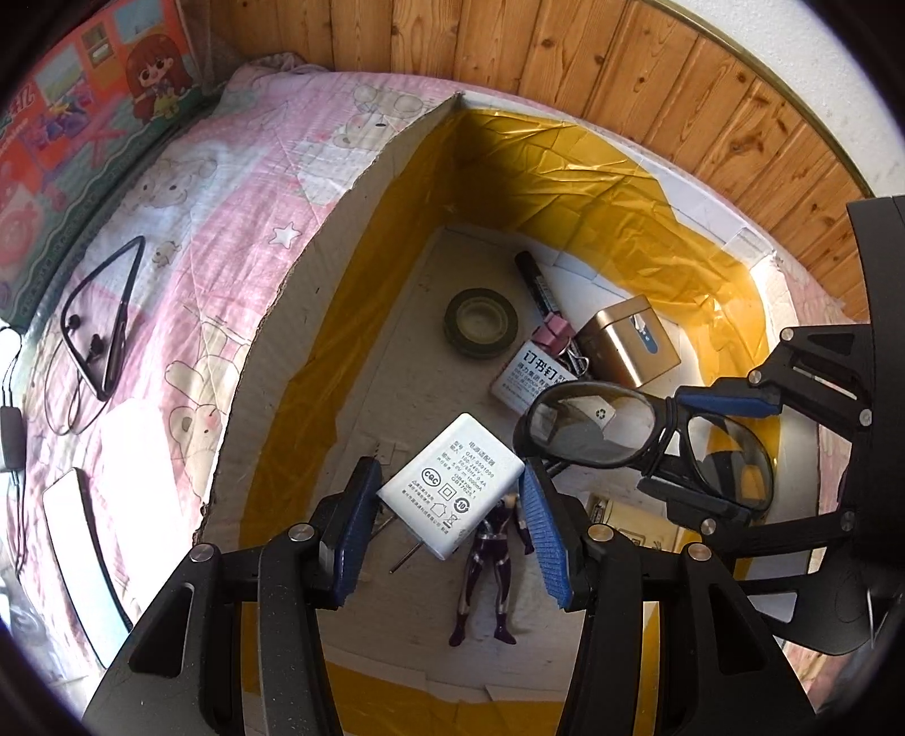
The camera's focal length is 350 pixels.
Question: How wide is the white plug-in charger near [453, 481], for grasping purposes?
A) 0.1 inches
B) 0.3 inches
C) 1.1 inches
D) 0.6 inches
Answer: C)

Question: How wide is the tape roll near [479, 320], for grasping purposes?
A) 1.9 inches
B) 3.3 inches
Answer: A)

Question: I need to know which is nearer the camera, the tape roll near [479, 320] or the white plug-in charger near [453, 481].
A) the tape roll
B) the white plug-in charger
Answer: B)

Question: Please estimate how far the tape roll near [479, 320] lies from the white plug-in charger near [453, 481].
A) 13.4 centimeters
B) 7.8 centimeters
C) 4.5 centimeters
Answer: A)

